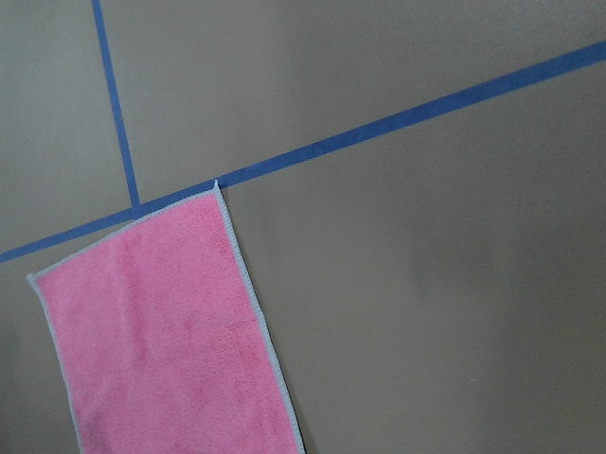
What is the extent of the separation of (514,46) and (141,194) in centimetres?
30.2

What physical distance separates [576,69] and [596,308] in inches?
5.11

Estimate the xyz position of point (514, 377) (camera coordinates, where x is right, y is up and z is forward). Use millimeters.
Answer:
(122, -88, 252)

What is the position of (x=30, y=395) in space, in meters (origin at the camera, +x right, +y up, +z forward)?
(-0.286, -0.179, 0.457)

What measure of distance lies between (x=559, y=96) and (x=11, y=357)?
0.554m

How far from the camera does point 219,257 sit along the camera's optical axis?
0.341 metres

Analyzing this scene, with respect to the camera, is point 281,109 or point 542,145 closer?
point 542,145

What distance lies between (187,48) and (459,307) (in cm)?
28.5

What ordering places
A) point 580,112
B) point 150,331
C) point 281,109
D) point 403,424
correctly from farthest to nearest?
point 150,331, point 281,109, point 403,424, point 580,112

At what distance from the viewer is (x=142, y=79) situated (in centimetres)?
37.7

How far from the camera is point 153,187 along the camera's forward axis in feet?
1.225

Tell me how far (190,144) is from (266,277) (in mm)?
126

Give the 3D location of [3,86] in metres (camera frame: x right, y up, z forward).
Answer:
(-0.323, 0.150, 0.467)

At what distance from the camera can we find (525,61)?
24.6cm

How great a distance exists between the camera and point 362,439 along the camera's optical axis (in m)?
0.295

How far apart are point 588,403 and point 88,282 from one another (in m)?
0.399

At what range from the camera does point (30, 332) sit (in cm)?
45.4

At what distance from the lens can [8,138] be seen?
46.6 centimetres

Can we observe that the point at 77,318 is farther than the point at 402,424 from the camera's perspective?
Yes

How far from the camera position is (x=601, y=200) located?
23.2 cm

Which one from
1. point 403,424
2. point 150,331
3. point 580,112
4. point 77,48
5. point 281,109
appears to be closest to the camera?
point 580,112

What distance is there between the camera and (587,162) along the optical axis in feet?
0.769

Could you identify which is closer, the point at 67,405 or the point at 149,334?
the point at 149,334
